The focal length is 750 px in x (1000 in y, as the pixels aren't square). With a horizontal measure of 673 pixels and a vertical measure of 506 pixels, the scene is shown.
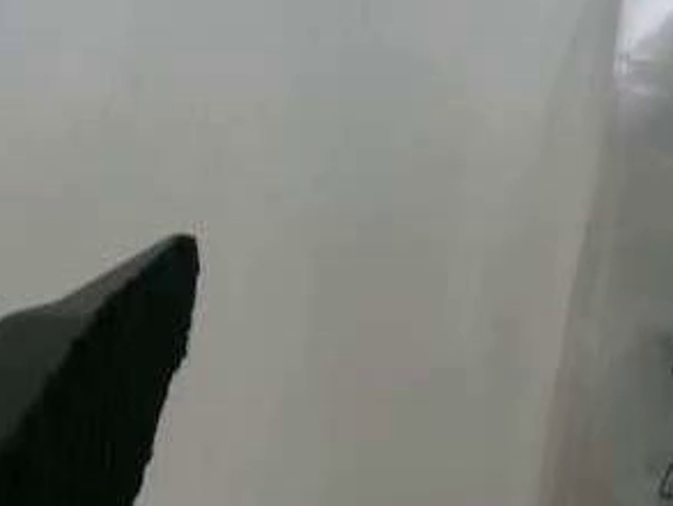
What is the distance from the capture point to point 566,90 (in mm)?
456

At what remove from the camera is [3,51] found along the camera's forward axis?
491 millimetres

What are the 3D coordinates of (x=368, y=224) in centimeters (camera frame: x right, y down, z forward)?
(2.3, -1.4, 49.2)

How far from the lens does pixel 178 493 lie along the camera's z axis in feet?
1.830

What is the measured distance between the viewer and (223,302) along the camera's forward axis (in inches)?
20.32

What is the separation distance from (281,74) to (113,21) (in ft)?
0.343

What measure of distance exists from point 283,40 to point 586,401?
0.829ft

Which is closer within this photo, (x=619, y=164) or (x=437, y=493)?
(x=619, y=164)

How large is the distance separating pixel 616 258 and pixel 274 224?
0.716 ft

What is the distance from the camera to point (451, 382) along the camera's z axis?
51.4cm

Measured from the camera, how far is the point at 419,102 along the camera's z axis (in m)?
0.469

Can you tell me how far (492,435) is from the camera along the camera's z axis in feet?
1.707

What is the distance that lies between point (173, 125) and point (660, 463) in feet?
1.147

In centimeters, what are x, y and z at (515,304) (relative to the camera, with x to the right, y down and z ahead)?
(12.2, 2.6, 49.4)

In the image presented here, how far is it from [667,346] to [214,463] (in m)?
0.317

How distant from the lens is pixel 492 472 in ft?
1.730

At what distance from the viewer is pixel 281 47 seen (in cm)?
47.0

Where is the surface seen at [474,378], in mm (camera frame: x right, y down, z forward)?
(97, 65, 510)

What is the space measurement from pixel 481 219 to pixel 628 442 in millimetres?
142
